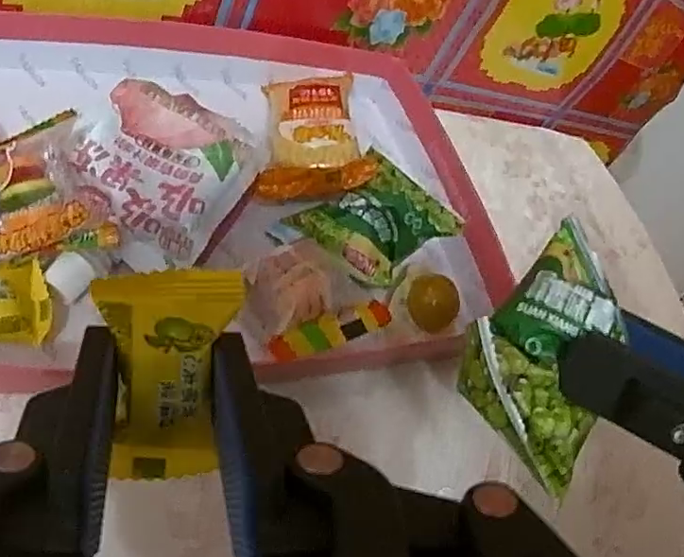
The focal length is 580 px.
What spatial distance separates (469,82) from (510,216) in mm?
99

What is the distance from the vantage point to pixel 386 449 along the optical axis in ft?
0.746

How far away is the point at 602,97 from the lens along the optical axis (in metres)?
0.443

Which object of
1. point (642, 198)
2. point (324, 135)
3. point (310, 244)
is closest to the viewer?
point (310, 244)

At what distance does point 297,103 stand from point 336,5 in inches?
2.73

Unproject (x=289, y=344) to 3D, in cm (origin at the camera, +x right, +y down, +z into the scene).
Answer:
(-1.7, 2.2, 19.5)

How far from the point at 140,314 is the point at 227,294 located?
1.8 centimetres

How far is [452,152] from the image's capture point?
0.296 meters

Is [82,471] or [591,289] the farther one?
[591,289]

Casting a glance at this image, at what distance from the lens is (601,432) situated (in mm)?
290

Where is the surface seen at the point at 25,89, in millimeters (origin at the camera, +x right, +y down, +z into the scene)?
(-146, -88, 230)

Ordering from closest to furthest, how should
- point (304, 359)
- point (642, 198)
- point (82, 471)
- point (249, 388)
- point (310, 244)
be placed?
point (82, 471) → point (249, 388) → point (304, 359) → point (310, 244) → point (642, 198)

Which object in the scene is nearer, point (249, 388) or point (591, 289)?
point (249, 388)

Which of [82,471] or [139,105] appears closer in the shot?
[82,471]

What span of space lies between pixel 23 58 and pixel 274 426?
23.3 centimetres

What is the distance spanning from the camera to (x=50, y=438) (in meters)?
0.084

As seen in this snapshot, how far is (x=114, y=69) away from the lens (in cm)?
25.8

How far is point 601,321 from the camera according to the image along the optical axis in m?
0.149

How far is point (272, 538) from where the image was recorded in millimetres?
75

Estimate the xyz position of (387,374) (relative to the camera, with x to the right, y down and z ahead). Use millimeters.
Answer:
(21, 41, 246)

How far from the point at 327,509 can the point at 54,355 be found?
0.140 meters

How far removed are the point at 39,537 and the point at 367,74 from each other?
30.7 cm

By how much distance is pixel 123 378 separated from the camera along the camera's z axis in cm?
11.3
